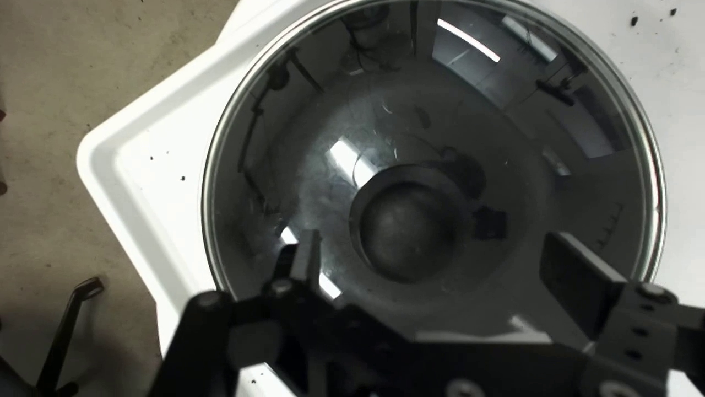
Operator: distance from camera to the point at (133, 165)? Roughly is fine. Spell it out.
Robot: thirty-six centimetres
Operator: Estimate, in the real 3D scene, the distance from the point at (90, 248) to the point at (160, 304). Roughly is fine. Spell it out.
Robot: ninety-nine centimetres
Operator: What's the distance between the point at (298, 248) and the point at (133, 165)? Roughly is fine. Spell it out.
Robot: twenty-nine centimetres
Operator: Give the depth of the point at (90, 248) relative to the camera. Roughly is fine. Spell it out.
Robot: one hundred sixteen centimetres
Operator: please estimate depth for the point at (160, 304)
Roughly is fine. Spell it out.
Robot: thirty-six centimetres
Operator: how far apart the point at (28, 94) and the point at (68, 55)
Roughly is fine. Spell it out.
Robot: seventeen centimetres
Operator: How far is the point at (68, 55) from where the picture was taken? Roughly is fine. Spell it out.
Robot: one hundred nine centimetres
